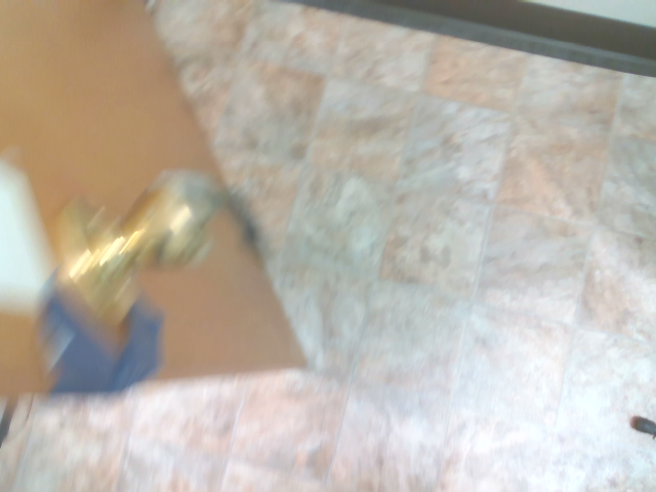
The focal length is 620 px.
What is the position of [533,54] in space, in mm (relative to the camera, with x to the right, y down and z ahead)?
(454, -413, 1394)

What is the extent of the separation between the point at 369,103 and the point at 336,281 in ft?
1.34

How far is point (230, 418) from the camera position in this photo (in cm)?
125.6

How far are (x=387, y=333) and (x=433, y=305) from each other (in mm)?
110

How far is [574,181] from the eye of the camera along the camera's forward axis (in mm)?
1336

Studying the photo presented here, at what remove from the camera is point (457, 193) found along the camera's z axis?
1339 mm

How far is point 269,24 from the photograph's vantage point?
1.45 m

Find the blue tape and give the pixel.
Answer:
(97, 347)

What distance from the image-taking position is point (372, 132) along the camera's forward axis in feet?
4.52

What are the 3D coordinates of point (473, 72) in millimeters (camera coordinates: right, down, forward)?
(322, -376, 1400)

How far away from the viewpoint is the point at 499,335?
1.27 metres

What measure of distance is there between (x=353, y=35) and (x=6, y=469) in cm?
117.9

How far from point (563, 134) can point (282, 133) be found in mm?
612

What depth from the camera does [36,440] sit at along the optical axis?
4.139 feet

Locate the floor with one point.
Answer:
(460, 226)

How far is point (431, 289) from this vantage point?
129.8cm
